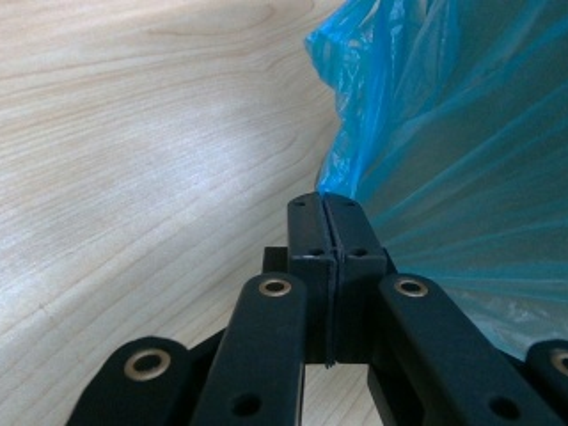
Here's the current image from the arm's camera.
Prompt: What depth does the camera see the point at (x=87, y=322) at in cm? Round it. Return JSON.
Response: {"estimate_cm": 14}

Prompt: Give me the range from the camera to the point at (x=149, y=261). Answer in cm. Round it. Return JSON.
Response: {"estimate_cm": 16}

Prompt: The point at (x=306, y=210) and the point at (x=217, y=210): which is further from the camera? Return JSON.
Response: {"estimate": "point at (x=217, y=210)"}

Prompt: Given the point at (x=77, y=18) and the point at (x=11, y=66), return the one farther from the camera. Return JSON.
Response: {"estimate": "point at (x=77, y=18)"}

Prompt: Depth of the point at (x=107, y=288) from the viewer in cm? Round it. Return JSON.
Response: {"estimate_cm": 15}

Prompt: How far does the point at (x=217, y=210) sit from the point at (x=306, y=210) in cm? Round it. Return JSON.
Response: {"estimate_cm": 8}

